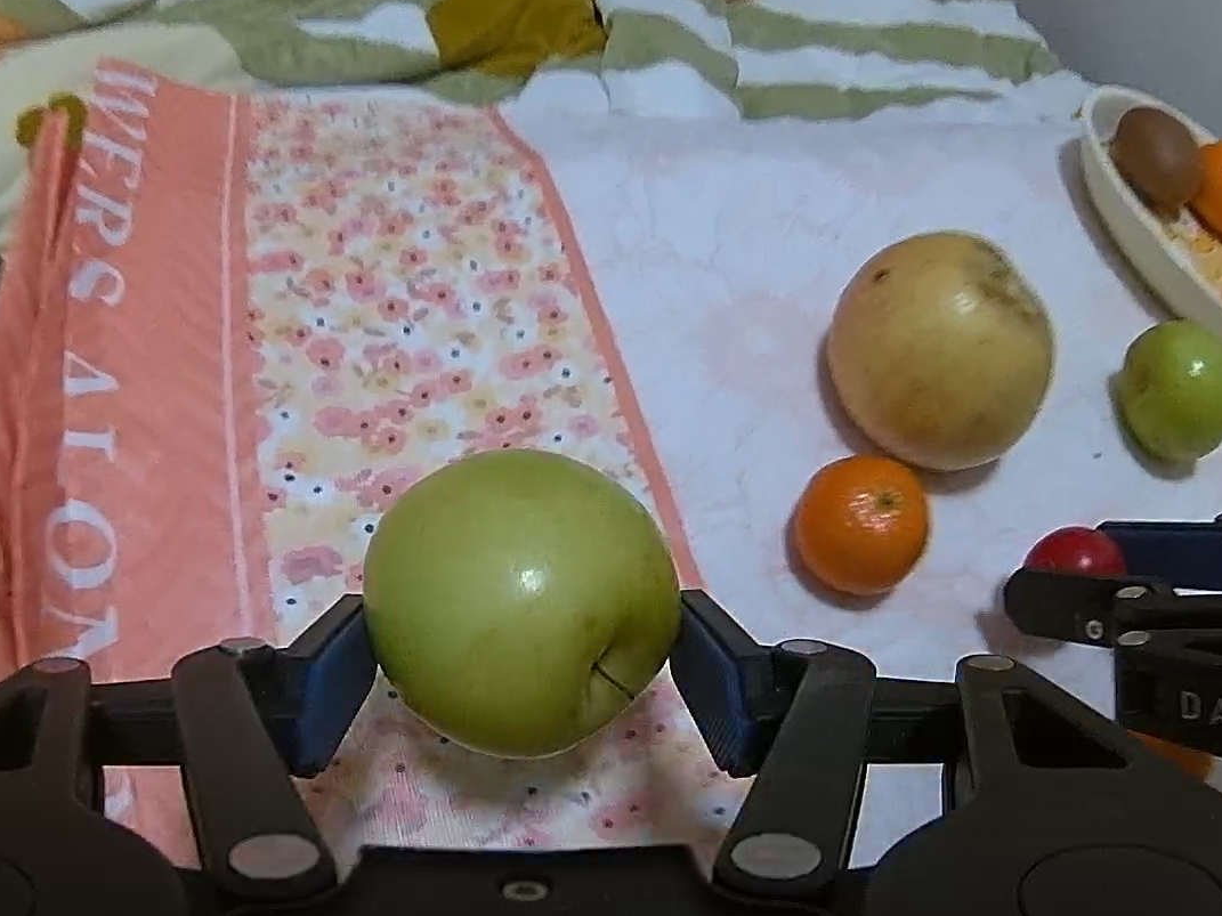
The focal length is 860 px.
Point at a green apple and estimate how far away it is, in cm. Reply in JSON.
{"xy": [522, 583], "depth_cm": 12.3}
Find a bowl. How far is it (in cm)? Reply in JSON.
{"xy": [1149, 243], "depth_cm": 29.6}
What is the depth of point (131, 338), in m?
0.236
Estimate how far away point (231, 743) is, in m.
0.081
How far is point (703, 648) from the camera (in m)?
0.125
